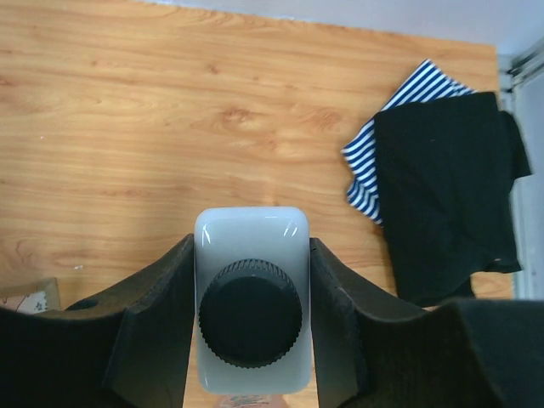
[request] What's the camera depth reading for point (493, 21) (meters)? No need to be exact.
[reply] approx. 0.44 metres
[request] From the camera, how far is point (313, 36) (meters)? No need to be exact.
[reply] approx. 0.45 metres
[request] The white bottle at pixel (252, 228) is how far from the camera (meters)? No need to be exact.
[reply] approx. 0.13 metres
